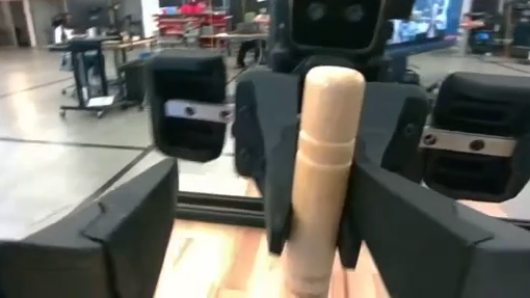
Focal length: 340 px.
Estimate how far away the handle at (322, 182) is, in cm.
10.1
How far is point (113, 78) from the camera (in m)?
4.728
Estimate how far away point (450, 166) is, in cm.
17.1
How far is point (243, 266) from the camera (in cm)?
52.6
